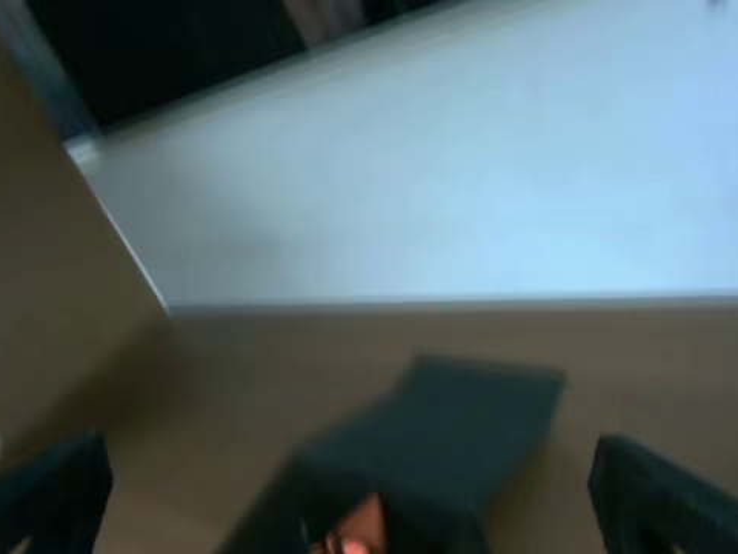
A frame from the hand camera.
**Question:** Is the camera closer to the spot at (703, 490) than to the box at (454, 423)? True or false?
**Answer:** true

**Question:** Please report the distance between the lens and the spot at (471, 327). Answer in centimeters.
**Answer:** It's about 69.6 cm away.

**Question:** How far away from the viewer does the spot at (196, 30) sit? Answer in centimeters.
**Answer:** Depth: 88.9 cm.

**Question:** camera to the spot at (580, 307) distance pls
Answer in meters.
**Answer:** 0.661 m.

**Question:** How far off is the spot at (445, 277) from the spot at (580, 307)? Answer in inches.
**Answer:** About 7.8 in, straight-line.

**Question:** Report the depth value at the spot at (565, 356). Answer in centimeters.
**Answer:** Maybe 59.5 cm.

